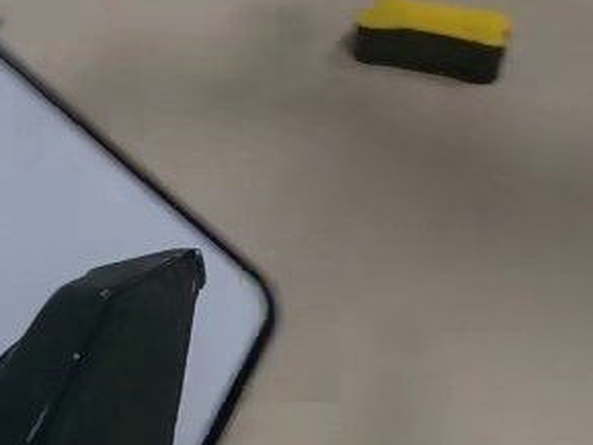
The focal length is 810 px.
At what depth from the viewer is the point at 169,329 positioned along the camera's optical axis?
0.312 ft

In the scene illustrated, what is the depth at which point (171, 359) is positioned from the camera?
0.096 meters

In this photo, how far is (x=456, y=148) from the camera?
34.0 centimetres

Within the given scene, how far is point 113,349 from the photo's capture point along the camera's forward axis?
0.076 meters

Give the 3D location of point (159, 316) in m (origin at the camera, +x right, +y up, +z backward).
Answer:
(-0.015, -0.010, -0.090)

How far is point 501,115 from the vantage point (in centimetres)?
36.0

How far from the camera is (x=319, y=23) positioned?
42.9cm

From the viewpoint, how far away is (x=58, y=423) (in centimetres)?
6.6

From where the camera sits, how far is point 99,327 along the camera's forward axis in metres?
0.074

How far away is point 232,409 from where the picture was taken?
0.231m
